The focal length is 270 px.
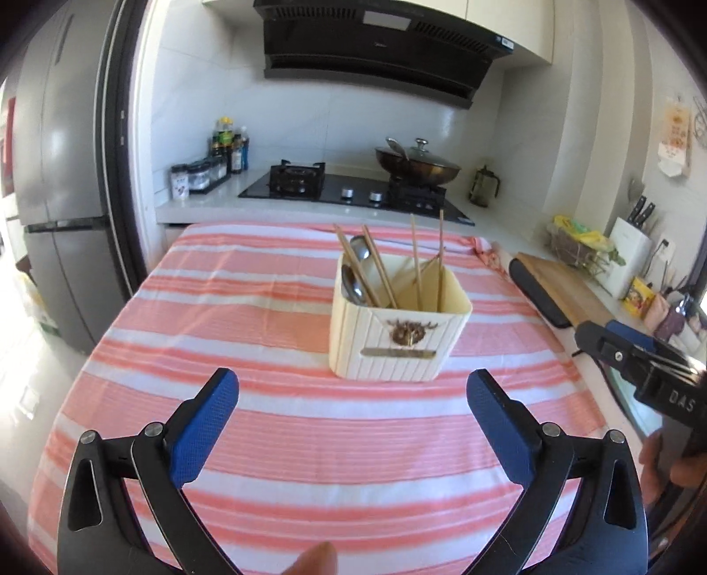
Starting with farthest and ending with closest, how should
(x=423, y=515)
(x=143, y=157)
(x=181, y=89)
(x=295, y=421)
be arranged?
1. (x=181, y=89)
2. (x=143, y=157)
3. (x=295, y=421)
4. (x=423, y=515)

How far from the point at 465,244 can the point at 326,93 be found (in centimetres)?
86.4

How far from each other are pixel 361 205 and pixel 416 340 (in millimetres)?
560

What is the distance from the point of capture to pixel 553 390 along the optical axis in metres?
0.35

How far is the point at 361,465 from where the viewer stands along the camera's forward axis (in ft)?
0.82

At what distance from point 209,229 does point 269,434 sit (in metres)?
0.56

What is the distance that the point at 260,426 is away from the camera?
27.1cm

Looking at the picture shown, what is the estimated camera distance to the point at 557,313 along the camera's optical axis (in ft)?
1.49

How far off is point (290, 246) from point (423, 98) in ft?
3.11

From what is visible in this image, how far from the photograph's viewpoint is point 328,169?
1131mm

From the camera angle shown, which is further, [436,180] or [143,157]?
[436,180]

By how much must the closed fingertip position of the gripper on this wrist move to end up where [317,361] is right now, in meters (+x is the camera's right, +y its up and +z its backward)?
(-0.046, -0.058, -0.233)

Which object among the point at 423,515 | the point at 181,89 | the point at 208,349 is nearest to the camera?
the point at 423,515

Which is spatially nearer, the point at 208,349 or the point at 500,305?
the point at 208,349

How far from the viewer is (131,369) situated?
0.916ft

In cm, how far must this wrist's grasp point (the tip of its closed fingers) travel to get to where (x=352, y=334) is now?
17.0

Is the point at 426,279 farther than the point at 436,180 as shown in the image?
No

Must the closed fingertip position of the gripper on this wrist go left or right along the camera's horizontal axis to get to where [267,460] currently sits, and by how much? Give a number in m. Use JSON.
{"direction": "left", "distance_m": 0.087}

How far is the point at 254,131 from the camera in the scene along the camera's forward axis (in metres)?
1.01

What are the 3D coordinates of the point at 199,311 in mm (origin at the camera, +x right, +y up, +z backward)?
(-248, -31, -399)

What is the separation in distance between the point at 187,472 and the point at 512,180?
1240mm

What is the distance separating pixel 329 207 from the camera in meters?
0.73

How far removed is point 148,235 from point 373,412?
29.63 inches

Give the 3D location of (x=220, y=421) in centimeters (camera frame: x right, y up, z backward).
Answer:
(-5.0, -5.0, -8.9)

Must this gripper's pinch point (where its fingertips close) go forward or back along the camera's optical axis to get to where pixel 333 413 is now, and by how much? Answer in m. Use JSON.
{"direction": "forward", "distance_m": 0.170}

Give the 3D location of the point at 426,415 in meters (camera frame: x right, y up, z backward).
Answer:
(0.095, -0.154, -0.311)

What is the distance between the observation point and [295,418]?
28.8 cm
